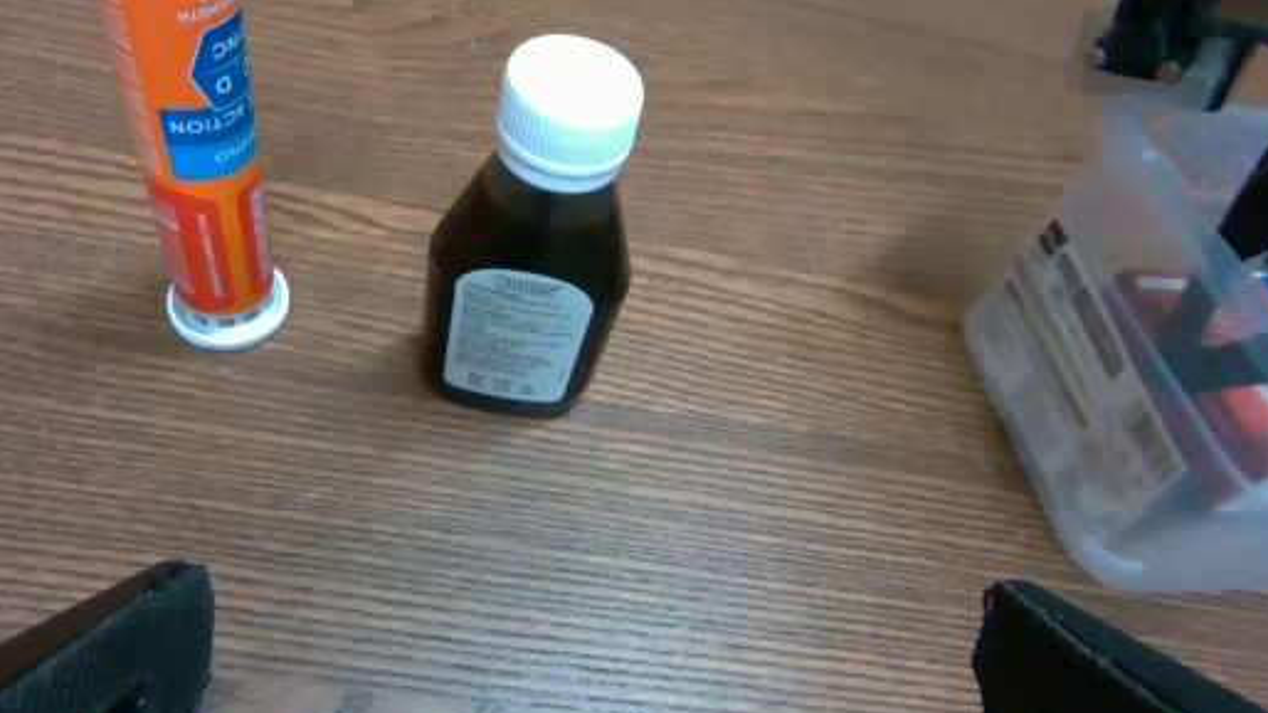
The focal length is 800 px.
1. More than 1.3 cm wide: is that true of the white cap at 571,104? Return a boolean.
true
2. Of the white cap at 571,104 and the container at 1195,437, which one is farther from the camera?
container
